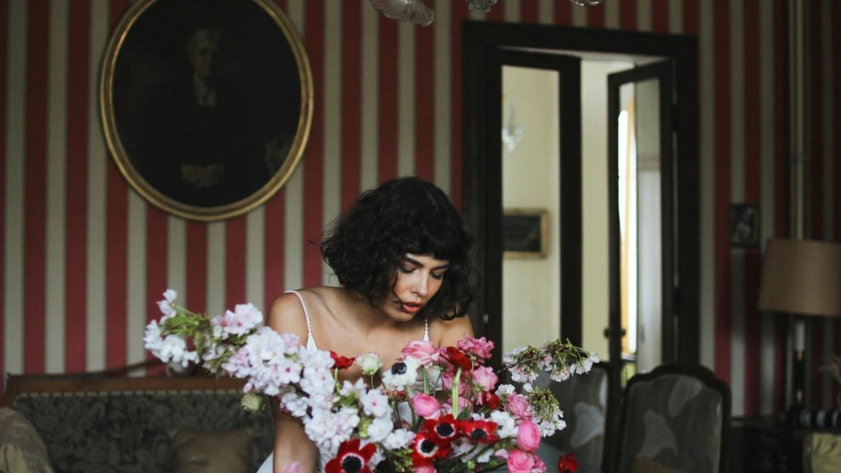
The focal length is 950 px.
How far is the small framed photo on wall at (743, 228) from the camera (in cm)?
515.2
